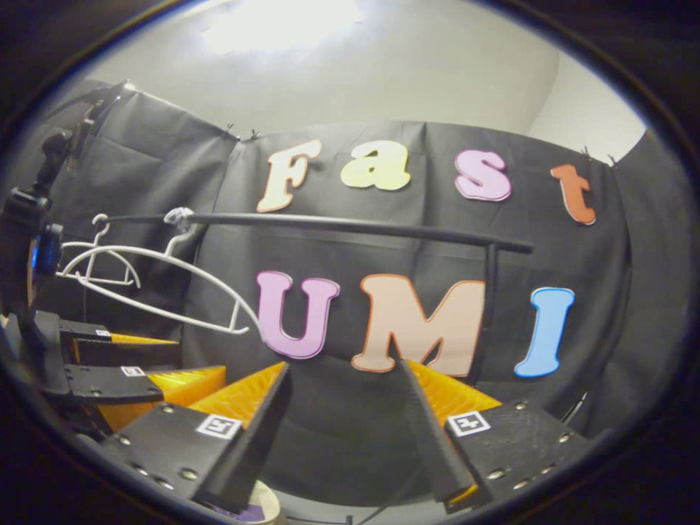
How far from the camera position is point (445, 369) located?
1.660 feet

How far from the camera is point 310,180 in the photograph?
807mm

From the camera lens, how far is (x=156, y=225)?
623 mm

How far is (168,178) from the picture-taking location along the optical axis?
0.693m

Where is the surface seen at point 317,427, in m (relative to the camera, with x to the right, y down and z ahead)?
(-0.097, 0.580, 0.544)

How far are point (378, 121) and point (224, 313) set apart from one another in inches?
42.47

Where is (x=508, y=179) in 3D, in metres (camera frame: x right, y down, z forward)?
(0.524, -0.315, 0.590)

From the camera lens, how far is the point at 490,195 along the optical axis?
59.6 cm

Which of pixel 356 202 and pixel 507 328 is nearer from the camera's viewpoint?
pixel 507 328

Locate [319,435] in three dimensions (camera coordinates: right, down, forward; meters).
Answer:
(-0.090, 0.613, 0.530)

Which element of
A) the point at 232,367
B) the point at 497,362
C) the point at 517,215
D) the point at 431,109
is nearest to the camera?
the point at 497,362

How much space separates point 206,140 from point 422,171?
104.6cm

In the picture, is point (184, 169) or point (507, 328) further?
point (184, 169)

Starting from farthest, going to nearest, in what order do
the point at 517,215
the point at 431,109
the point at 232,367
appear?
1. the point at 431,109
2. the point at 232,367
3. the point at 517,215

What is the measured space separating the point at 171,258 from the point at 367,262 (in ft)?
1.563

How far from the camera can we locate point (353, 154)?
2.597 feet

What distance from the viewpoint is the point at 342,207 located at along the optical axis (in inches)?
28.60

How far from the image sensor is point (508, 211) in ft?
1.861

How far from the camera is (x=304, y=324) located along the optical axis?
0.670m

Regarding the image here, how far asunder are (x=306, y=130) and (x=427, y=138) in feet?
1.884

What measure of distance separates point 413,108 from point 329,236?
0.778 meters

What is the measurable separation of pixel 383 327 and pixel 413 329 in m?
0.078

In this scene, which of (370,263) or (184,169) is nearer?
(370,263)
